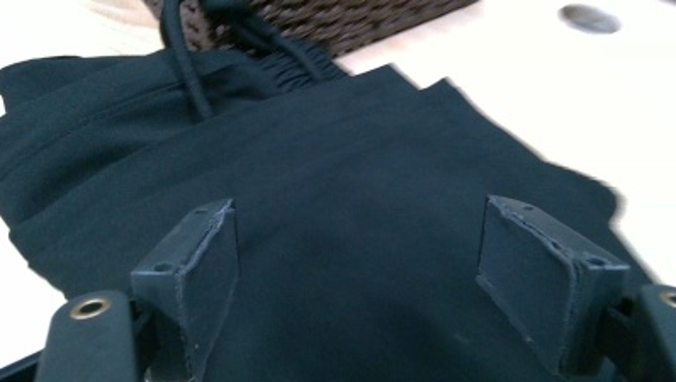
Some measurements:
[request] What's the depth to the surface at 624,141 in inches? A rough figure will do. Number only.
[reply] 9
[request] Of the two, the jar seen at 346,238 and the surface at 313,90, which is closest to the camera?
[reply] jar not visible
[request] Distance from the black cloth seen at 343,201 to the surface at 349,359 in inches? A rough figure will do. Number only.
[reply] 3
